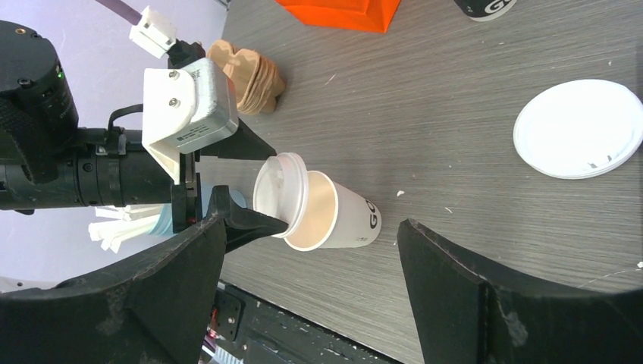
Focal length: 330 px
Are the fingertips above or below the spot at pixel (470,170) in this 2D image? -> Below.
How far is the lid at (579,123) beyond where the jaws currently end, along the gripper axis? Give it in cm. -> 15.0 centimetres.
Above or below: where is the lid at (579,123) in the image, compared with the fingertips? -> Above.
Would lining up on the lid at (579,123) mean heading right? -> Yep.
